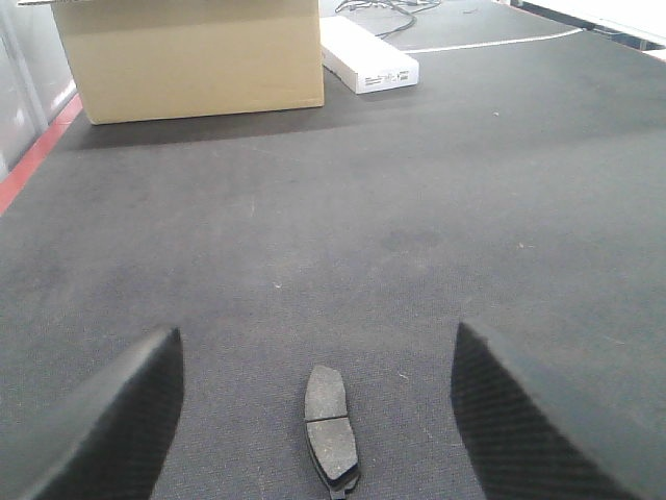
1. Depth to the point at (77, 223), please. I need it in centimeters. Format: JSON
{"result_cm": 67.3}
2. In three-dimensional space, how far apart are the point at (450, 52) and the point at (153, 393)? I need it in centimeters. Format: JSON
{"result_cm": 130.6}
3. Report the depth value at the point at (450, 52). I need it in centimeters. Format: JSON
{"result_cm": 127.1}
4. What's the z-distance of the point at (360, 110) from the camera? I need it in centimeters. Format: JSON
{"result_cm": 96.9}
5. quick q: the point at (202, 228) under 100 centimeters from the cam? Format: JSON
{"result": true}
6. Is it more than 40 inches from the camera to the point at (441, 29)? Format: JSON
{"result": true}
